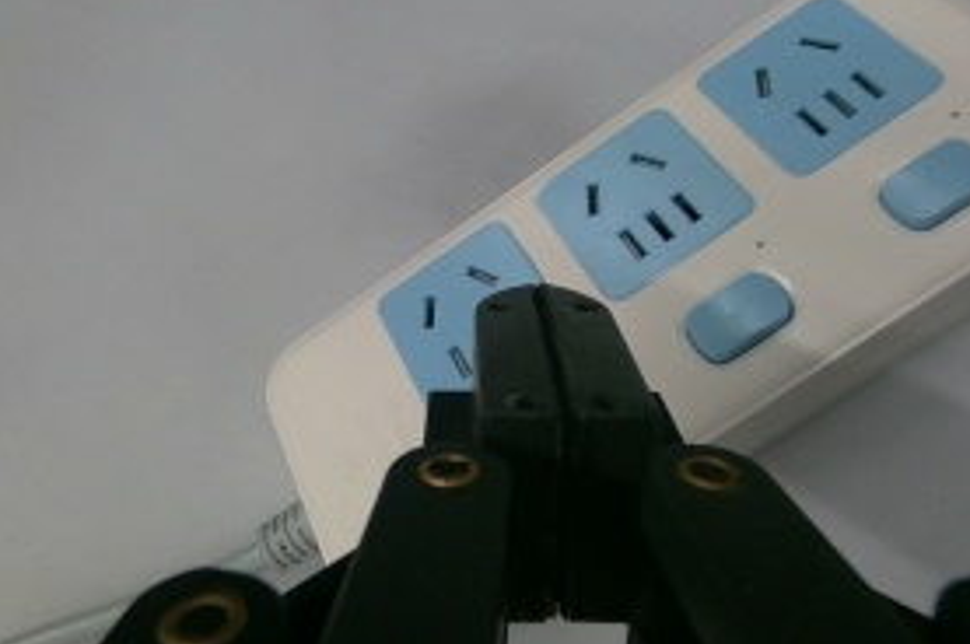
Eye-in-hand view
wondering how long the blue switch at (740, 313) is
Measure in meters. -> Roughly 0.019 m at its longest.
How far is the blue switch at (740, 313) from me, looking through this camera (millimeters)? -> About 135 mm.
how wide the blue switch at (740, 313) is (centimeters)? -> 1.0 cm or so.
